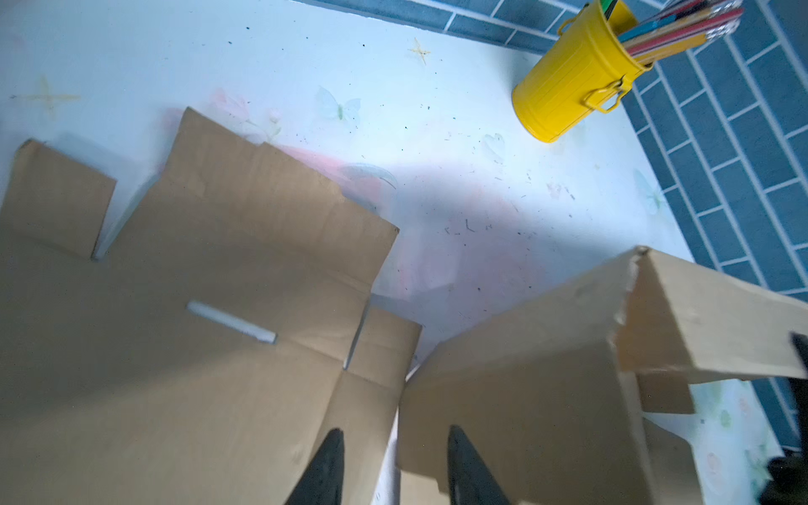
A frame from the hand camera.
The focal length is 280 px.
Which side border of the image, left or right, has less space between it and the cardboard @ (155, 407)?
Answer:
left
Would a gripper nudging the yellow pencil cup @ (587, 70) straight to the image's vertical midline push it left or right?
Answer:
left
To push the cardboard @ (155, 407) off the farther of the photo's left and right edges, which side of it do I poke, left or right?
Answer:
left
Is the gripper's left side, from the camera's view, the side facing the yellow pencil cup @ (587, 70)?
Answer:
no
